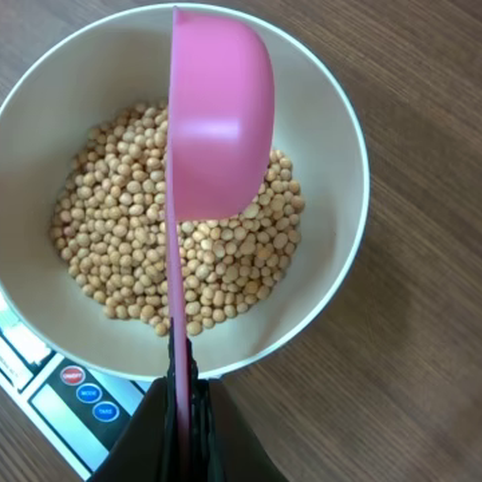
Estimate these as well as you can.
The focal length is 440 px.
Looking at this frame, should the TCP go left to align with the white kitchen scale at (79, 402)?
yes

Looking at this frame, should the TCP go left to align with the white bowl at (103, 68)?
yes

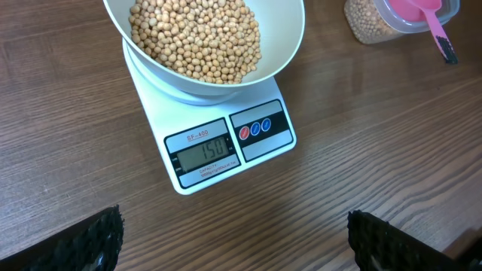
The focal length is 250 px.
Looking at this frame, should the TCP go left to align with the white bowl at (279, 13)?
no

Looking at this frame, should the TCP go left to align with the display at (209, 150)?
yes

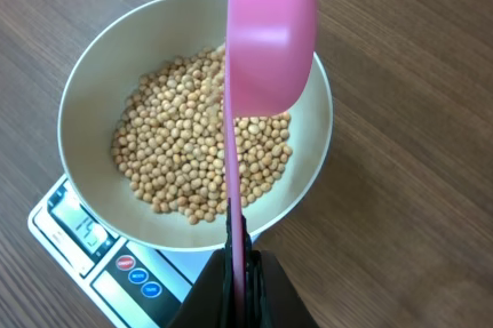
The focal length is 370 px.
Looking at this frame, should the TCP go left to align with the white kitchen scale at (135, 279)?
yes

Looking at this frame, should the TCP go left to align with the white bowl at (175, 24)?
yes

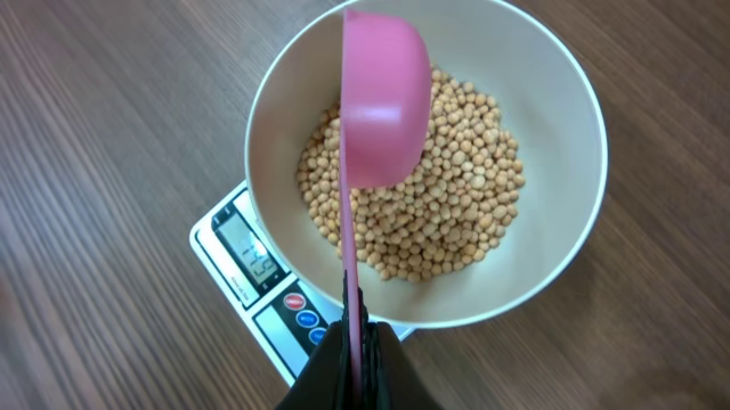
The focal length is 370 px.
Looking at this frame, should the TCP go left to align with the white kitchen scale at (288, 314)?
yes

Looking at this frame, should the TCP go left to align with the white bowl at (491, 44)?
no

